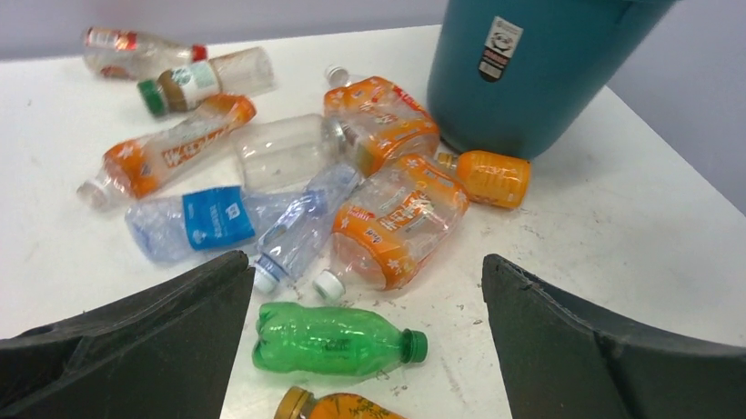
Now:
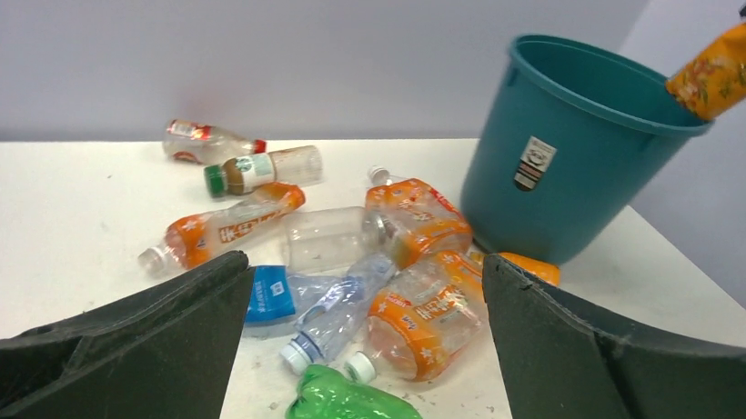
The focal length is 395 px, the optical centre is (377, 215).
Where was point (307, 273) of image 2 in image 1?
[267, 190]
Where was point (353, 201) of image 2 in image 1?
[310, 107]
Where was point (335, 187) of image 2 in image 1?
[290, 93]
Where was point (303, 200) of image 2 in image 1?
[253, 111]
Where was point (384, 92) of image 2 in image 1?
out of view
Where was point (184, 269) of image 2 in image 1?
[132, 200]
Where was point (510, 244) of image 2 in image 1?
[480, 141]
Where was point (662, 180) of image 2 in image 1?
[643, 57]
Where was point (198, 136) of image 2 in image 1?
[123, 47]
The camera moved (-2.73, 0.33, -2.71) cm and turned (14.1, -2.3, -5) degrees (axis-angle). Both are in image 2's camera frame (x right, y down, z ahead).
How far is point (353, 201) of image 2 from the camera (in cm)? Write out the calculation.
In image 1: (310, 107)
Lens distortion: small
Without the rotation = (310, 107) rotated by (-14.1, 2.3, 5) degrees = (334, 203)
Shift in x = 334 - 353 = -19 px
Pixels from centre = 334 - 377 = -43 px
Depth = (focal length · move right - pixels from centre · move ahead) / shift = (395 · (-2.73) - (-43) · (-2.71)) / (-19) = (-1078.35 - 116.53) / (-19) = -1194.88 / (-19) = 62.9 cm
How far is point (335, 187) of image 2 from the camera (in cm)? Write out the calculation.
In image 1: (290, 93)
Lens distortion: small
Without the rotation = (290, 93) rotated by (-14.1, 2.3, 5) degrees = (316, 188)
Shift in x = 316 - 335 = -19 px
Pixels from centre = 316 - 377 = -61 px
Depth = (focal length · move right - pixels from centre · move ahead) / shift = (395 · (-2.73) - (-61) · (-2.71)) / (-19) = (-1078.35 - 165.31) / (-19) = -1243.66 / (-19) = 65.5 cm
